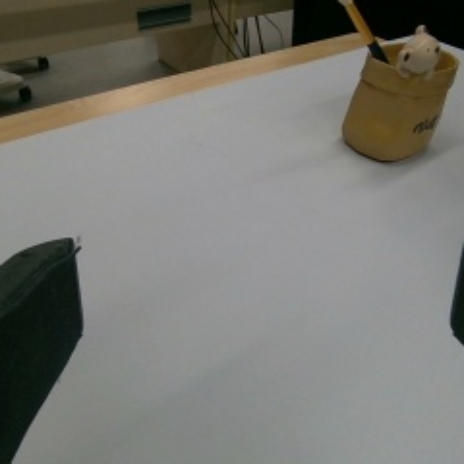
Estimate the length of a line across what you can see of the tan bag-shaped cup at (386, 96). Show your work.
True size ~ 7.2 cm
Opposite edges: (358, 86), (440, 116)
Apparent size = sqrt((440 - 358)**2 + (116 - 86)**2) = 87 px
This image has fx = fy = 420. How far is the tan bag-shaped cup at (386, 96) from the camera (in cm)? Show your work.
Distance from the camera = focal length * true size / apparent size = 420 * 7.2 / 87 = 34.8 cm
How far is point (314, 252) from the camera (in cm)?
27.7
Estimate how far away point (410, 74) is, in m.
0.310
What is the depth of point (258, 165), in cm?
35.3
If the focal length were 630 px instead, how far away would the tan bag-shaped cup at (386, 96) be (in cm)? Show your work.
Distance from the camera = focal length * true size / apparent size = 630 * 7.2 / 87 = 52.1 cm
